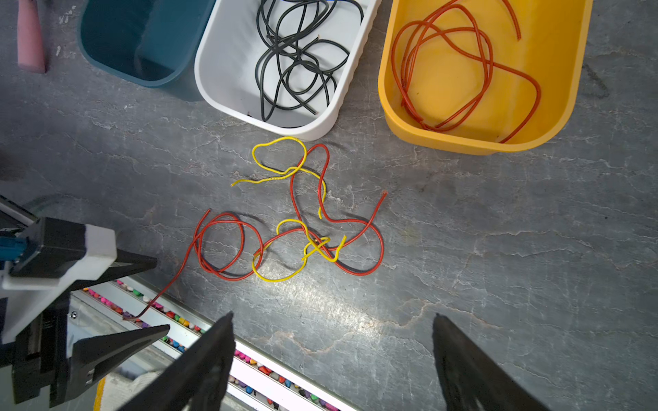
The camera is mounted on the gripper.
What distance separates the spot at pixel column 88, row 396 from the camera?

~0.309 metres

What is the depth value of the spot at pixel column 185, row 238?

~0.307 metres

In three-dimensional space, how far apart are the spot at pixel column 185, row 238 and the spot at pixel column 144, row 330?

~0.105 metres

